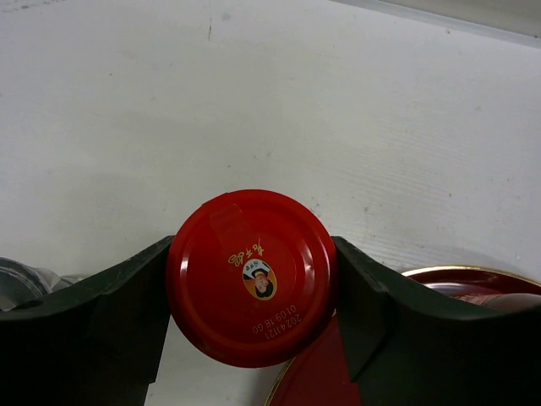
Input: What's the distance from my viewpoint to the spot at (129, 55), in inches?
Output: 11.5 inches.
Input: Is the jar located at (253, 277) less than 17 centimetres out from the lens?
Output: Yes.
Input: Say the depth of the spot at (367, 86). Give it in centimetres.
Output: 29.4 centimetres.
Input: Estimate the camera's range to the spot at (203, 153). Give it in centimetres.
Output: 27.4 centimetres.
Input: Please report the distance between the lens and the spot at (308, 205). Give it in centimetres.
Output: 26.7 centimetres.
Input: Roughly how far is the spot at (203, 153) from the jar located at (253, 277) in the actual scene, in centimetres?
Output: 17.5 centimetres.
